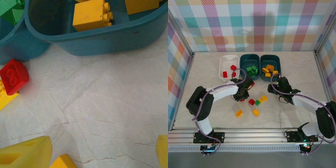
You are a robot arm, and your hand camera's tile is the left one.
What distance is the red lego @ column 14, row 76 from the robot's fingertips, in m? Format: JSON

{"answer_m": 0.186}

